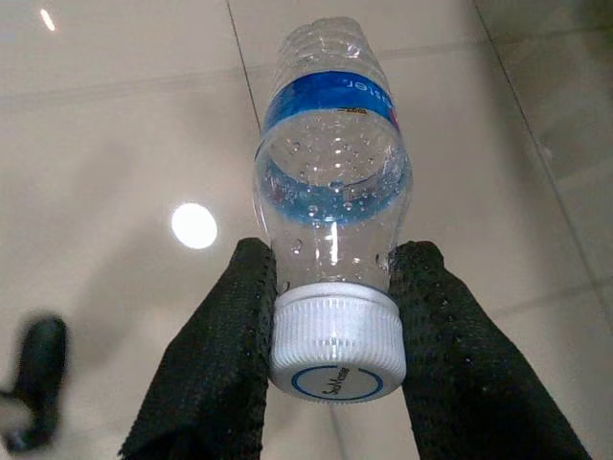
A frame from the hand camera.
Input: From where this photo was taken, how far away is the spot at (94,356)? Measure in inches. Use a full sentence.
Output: Measured from the camera, the spot at (94,356) is 23.4 inches away.
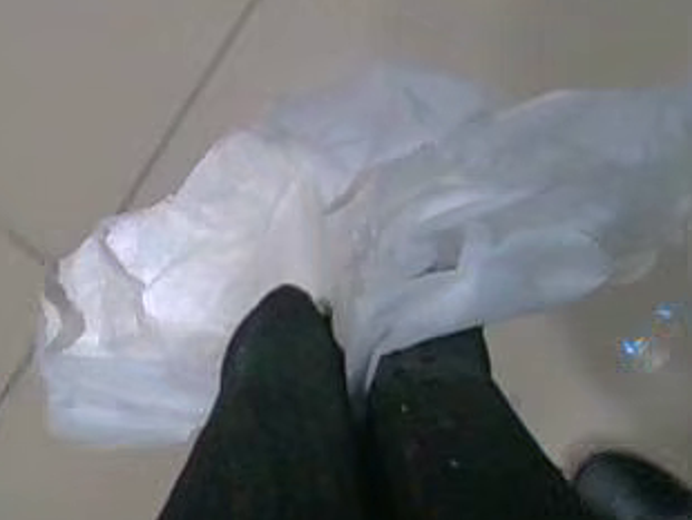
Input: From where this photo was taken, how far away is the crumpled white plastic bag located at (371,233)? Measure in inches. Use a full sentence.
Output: Measured from the camera, the crumpled white plastic bag located at (371,233) is 3.6 inches away.
